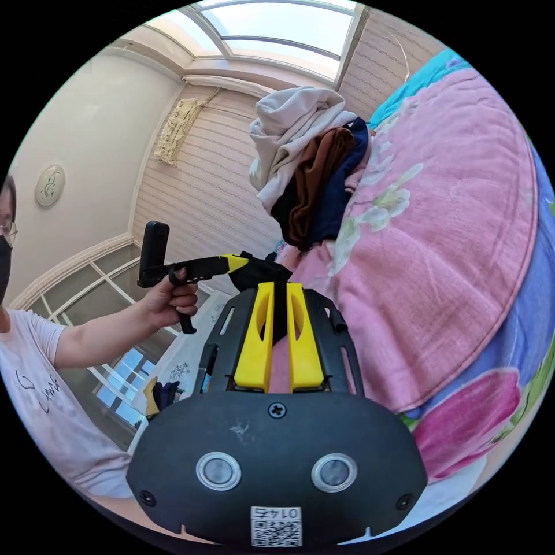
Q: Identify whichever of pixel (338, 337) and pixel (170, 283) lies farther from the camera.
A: Pixel (170, 283).
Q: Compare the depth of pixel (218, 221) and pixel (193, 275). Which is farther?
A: Pixel (218, 221).
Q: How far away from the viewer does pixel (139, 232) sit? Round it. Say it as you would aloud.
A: Two hundred six centimetres.
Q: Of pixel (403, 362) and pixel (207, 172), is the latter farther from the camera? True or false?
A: True.
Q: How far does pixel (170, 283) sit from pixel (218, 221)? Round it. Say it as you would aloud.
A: One hundred ninety-eight centimetres.
